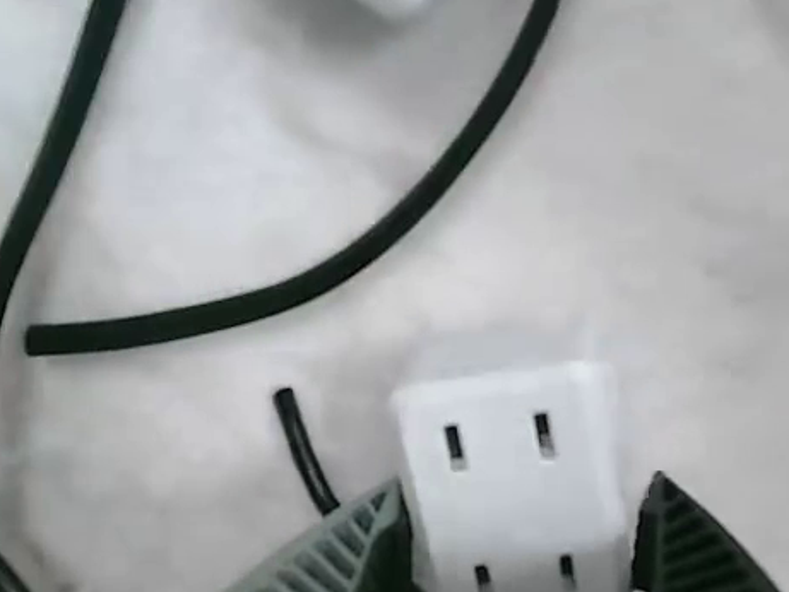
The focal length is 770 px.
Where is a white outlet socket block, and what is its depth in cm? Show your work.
Pixel: (504, 413)
Endpoints: (410, 513), (620, 488)
Span in pixels = √((620 − 410)² + (513 − 488)²) = 211 px
Real span ≈ 2.9 cm
Distance from the camera = focal length × real span / span in pixels = 770 × 2.9 / 211 = 10.6 cm
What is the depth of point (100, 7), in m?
0.11
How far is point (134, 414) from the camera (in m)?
0.13
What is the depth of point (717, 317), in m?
0.12
